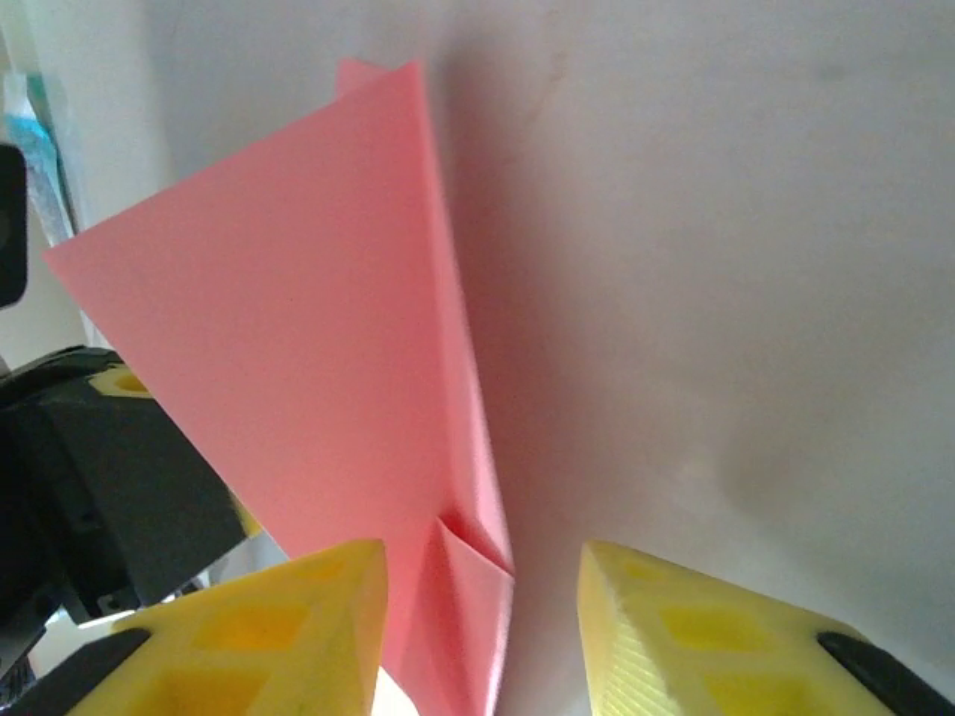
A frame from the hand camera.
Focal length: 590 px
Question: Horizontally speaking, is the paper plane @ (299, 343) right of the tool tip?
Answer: No

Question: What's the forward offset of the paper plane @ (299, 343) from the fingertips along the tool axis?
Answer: 0.042 m forward.

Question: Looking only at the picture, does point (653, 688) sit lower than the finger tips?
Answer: Yes.

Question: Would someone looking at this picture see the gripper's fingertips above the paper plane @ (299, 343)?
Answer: No.

